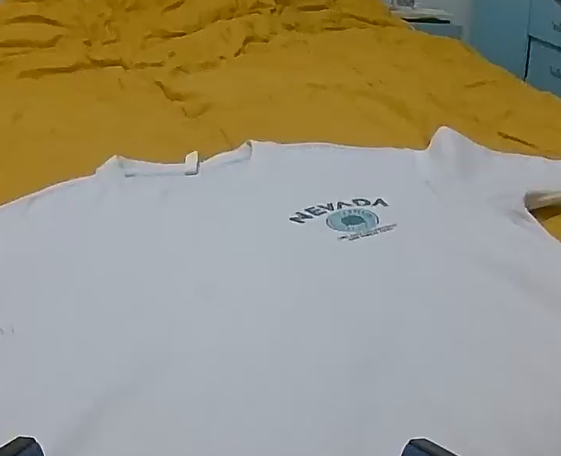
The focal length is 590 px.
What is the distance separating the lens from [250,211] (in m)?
0.531

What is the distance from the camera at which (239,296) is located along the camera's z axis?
394 mm

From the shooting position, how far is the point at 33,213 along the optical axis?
1.743 feet

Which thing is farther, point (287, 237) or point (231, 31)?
point (231, 31)

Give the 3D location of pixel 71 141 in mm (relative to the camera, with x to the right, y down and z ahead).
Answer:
(-267, -118, 717)

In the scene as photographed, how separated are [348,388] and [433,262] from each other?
0.535ft

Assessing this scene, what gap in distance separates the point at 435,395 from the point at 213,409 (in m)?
0.119

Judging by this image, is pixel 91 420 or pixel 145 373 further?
pixel 145 373

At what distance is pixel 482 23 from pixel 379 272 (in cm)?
221.8

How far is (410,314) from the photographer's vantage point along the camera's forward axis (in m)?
0.369

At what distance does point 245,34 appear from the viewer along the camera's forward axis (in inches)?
47.74

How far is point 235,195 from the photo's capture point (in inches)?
22.01

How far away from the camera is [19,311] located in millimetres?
381

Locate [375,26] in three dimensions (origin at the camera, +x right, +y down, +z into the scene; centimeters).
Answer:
(26.1, -54.8, 149.9)

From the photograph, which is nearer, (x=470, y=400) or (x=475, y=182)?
(x=470, y=400)

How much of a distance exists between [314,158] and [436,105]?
0.269 meters

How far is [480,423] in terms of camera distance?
277 millimetres
